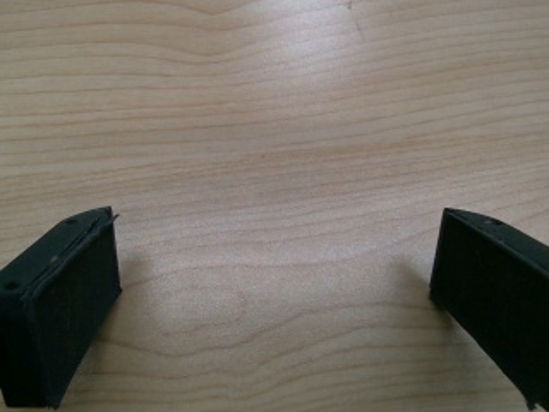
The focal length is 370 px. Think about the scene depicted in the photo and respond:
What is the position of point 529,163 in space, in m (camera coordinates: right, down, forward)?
(0.083, -0.014, 0.128)

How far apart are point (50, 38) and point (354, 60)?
120mm

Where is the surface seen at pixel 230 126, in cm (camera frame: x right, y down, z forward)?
(-1.5, -2.7, 12.7)

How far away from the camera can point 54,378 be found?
0.201 feet

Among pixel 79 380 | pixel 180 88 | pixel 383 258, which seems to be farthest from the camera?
pixel 180 88

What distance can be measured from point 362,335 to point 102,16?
0.509 feet

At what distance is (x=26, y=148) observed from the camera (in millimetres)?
117

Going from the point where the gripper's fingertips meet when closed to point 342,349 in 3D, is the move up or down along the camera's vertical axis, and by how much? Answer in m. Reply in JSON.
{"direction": "down", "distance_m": 0.029}

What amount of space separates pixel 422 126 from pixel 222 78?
73 millimetres

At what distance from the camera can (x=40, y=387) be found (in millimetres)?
59

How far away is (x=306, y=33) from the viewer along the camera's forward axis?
151 millimetres

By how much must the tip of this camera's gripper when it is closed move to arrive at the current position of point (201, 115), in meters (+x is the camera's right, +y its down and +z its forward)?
(-0.025, -0.039, 0.014)

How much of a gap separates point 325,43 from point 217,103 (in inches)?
2.04

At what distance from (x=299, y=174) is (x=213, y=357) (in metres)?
0.060

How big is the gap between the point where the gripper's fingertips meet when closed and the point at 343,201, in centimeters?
2.3

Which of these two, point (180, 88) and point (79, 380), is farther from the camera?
point (180, 88)

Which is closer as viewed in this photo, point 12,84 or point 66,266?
point 66,266

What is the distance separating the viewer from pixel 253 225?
11.0 centimetres

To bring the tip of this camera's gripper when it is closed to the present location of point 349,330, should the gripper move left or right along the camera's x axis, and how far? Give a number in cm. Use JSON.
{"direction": "right", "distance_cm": 2.0}

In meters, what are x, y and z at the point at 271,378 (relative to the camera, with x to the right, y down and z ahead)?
(-0.001, 0.043, 0.092)

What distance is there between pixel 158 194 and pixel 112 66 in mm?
61

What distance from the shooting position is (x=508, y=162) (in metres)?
0.128

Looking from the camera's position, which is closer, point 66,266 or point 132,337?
point 66,266

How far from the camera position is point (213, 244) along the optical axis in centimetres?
10.7

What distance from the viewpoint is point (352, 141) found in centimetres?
12.7

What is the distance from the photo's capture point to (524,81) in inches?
5.75

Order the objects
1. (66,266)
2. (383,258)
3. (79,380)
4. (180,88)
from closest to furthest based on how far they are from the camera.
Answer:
(66,266) → (79,380) → (383,258) → (180,88)
